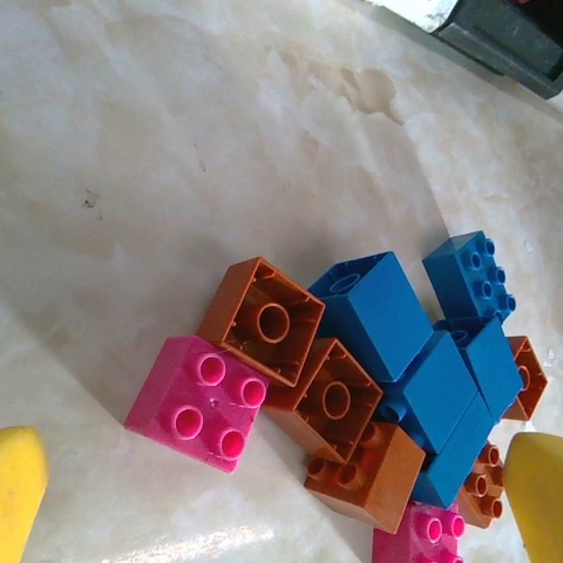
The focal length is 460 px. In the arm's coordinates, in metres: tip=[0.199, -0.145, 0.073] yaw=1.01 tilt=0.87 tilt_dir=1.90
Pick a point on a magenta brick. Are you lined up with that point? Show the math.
Magenta brick: pixel (197, 405)
Spot straight below the gripper: (185, 431)
Gap right in the picture ≈ 0.006 m
Gap up in the picture ≈ 0.007 m
Picture right, in the arm's axes = (cos(yaw), sin(yaw)) = (cos(1.01), sin(1.01)) = (0.532, 0.847)
Picture up, in the arm's axes = (-sin(yaw), cos(yaw)) = (-0.847, 0.532)
Move = gap right · picture right + gap up · picture up = 0.006 · (0.532, 0.847) + 0.007 · (-0.847, 0.532) = (-0.003, 0.009) m
Goal = tip + move = (0.199, -0.145) + (-0.003, 0.009) = (0.196, -0.136) m
Length of the move = √((-0.003)² + 0.009²) = 0.009 m
Lined up (within 0.02 m)? 0.009 < 0.02, so yes
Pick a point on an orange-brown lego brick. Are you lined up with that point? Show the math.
Orange-brown lego brick: pixel (262, 317)
Spot straight below the gripper: (185, 431)
Gap right in the picture ≈ 0.030 m
Gap up in the picture ≈ 0.034 m
Picture right, in the arm's axes = (cos(yaw), sin(yaw)) = (cos(1.01), sin(1.01)) = (0.532, 0.847)
Picture up, in the arm's axes = (-sin(yaw), cos(yaw)) = (-0.847, 0.532)
Move = gap right · picture right + gap up · picture up = 0.030 · (0.532, 0.847) + 0.034 · (-0.847, 0.532) = (-0.013, 0.043) m
Goal = tip + move = (0.199, -0.145) + (-0.013, 0.043) = (0.186, -0.102) m
Length of the move = √((-0.013)² + 0.043²) = 0.045 m
Lined up (within 0.02 m)? 0.045 ≥ 0.02, so no
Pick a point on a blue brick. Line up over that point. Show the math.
Blue brick: pixel (374, 313)
Spot straight below the gripper: (185, 431)
Gap right in the picture ≈ 0.068 m
Gap up in the picture ≈ 0.037 m
Picture right, in the arm's axes = (cos(yaw), sin(yaw)) = (cos(1.01), sin(1.01)) = (0.532, 0.847)
Picture up, in the arm's axes = (-sin(yaw), cos(yaw)) = (-0.847, 0.532)
Move = gap right · picture right + gap up · picture up = 0.068 · (0.532, 0.847) + 0.037 · (-0.847, 0.532) = (0.005, 0.077) m
Goal = tip + move = (0.199, -0.145) + (0.005, 0.077) = (0.204, -0.068) m
Length of the move = √(0.005² + 0.077²) = 0.077 m
Already lined up (within 0.02 m)? 0.077 ≥ 0.02, so no
